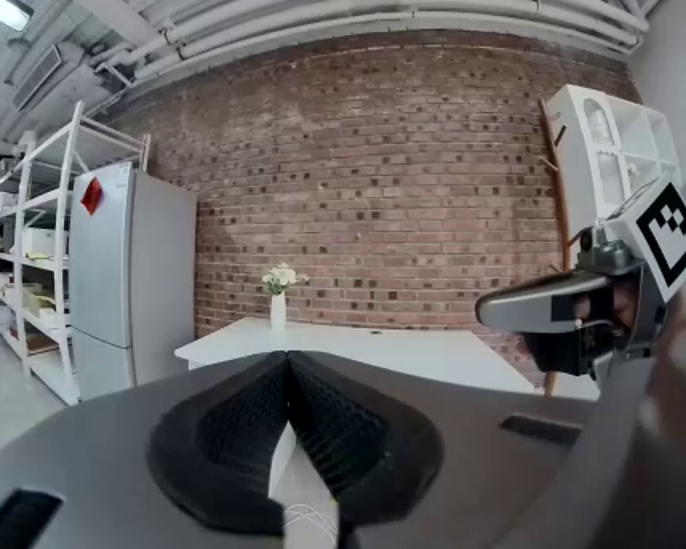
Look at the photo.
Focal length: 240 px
1. At which pixel can you see the desk, and how far away, in millimeters? Write "N/A" for anything that's not in the picture.
(421,354), 982 mm
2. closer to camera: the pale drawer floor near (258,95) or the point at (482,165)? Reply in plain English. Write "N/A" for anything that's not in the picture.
N/A
3. What's the z-distance of the point at (149,320) from the camera? A rough figure will do. Reply in plain English.
I'd say 951 mm.
4. How far is the point at (139,341) away from the point at (438,71)? A rough figure will do. Reply in plain English.
Approximately 2225 mm.
